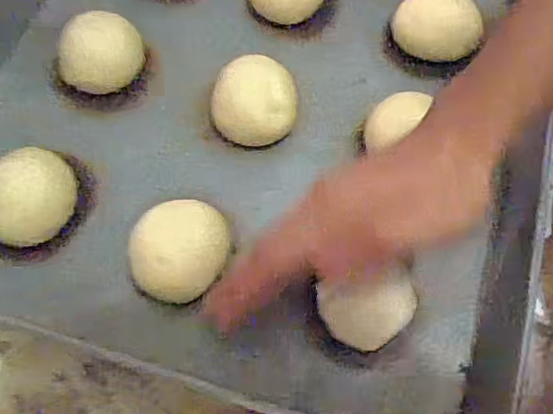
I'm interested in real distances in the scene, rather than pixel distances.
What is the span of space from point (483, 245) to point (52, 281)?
29.0 centimetres

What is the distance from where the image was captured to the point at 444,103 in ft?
1.351

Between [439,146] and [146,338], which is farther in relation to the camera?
[439,146]

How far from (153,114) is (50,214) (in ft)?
0.357

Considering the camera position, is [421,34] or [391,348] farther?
[421,34]

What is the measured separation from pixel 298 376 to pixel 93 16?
304mm

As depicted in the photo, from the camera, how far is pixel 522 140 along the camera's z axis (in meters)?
0.392

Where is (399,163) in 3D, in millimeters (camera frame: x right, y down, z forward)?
(90, -32, 412)

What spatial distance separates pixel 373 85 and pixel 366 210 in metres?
0.111

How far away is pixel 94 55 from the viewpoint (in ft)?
1.434

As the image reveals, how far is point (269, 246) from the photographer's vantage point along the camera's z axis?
1.300 ft

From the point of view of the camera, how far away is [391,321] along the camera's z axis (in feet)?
1.226

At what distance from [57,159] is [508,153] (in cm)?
31.5

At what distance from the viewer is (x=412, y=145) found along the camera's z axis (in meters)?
0.415

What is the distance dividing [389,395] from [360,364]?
2.6cm

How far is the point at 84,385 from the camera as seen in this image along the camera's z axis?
361 mm

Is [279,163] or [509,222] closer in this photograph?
[509,222]

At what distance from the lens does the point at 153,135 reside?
0.437m

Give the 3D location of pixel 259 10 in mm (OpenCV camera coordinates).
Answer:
(-14, -164, 473)

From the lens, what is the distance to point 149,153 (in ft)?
1.413

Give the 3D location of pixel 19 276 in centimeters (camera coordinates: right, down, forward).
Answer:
(-16.8, 4.6, 38.6)

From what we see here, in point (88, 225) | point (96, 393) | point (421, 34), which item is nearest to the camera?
point (96, 393)

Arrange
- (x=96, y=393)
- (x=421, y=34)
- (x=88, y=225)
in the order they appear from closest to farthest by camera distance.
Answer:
(x=96, y=393) < (x=88, y=225) < (x=421, y=34)
